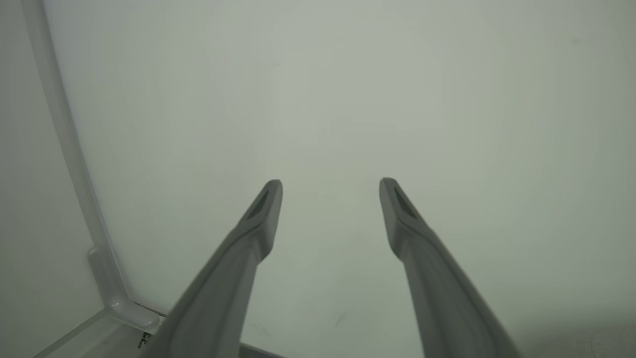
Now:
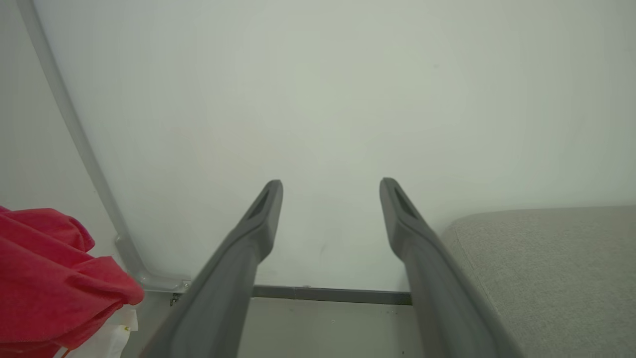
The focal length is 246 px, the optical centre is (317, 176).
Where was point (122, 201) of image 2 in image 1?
[104, 207]
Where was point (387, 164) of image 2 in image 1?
[466, 210]
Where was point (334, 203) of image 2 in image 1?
[365, 258]
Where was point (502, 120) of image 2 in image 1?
out of view
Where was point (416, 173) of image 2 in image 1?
[519, 231]
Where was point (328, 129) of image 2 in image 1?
[369, 139]
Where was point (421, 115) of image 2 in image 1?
[546, 127]
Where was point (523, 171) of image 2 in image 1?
out of view
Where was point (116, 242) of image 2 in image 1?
[90, 256]
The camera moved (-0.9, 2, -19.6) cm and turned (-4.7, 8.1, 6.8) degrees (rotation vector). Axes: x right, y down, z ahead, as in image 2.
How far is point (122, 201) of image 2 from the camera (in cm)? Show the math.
Same point in image 1: (104, 207)
Lens distortion: small
Without the rotation = (104, 207) rotated by (4.7, -8.1, -6.8) degrees = (43, 220)
Disparity in x = 43 - 122 = -79 px
Pixels from centre = 43 - 317 = -274 px
Depth = (focal length · move right - pixels from centre · move ahead) / disparity = (246 · (-0.9) - (-274) · (-19.6)) / (-79) = (-221.4 - 5370.4) / (-79) = -5591.8 / (-79) = 70.8 cm
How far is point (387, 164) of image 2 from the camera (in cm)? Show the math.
Same point in image 1: (466, 210)
Lens distortion: small
Without the rotation = (466, 210) rotated by (4.7, -8.1, -6.8) degrees = (423, 173)
Disparity in x = 423 - 387 = 36 px
Pixels from centre = 423 - 317 = 106 px
Depth = (focal length · move right - pixels from centre · move ahead) / disparity = (246 · (-0.9) - 106 · (-19.6)) / 36 = (-221.4 - (-2077.6)) / 36 = 1856.2 / 36 = 51.6 cm
